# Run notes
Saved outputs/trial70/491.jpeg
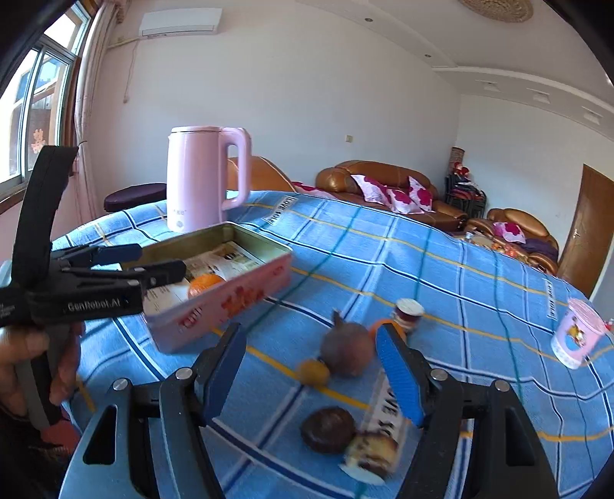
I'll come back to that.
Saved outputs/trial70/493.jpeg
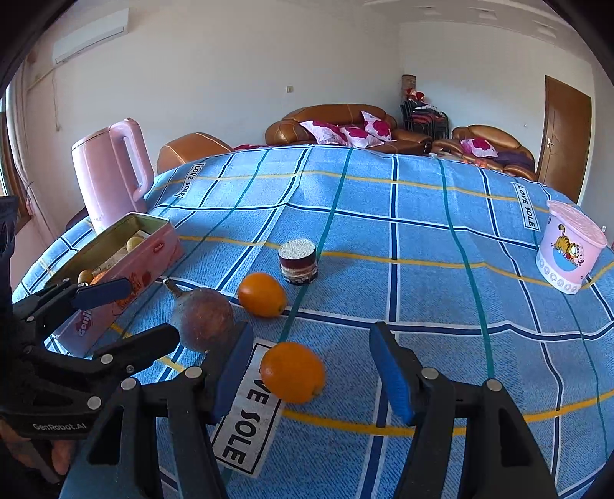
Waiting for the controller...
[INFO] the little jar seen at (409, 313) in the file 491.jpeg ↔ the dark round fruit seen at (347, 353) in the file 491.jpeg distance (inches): 4
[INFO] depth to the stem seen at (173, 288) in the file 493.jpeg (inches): 6
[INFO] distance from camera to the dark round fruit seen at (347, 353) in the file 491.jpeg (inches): 7
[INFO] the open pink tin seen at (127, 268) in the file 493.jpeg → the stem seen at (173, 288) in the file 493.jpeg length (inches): 4
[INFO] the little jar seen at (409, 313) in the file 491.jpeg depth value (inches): 9
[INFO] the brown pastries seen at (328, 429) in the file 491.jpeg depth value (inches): 5
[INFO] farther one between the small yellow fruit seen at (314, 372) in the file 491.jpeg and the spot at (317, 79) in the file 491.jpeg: spot at (317, 79) in the file 491.jpeg
